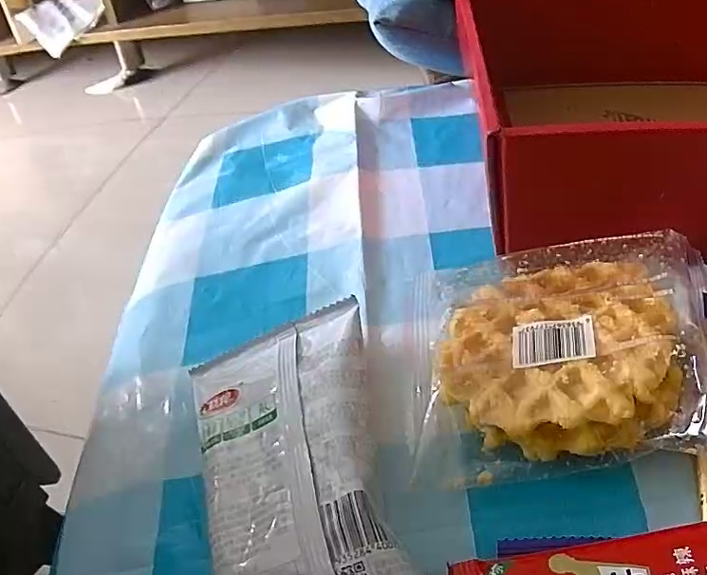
Using depth, how far is pixel column 301, row 18 from pixel column 459, row 32? (in cm) Number only. -> 68.8
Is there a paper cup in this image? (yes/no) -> no
